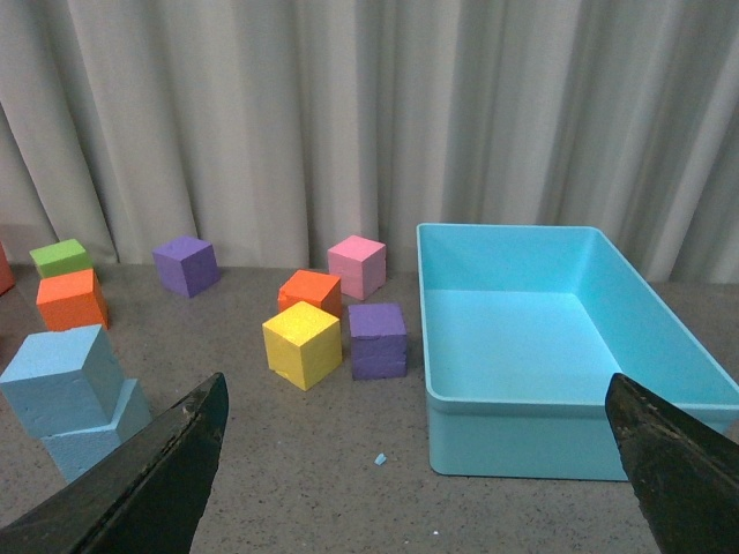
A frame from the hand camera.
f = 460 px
How far to go forward till I'm level with the resting blue block located at (62, 380)?
About 176 millimetres along the axis.
From the wrist camera view, is the resting blue block located at (62, 380) on the gripper's left side? Return a boolean.
True
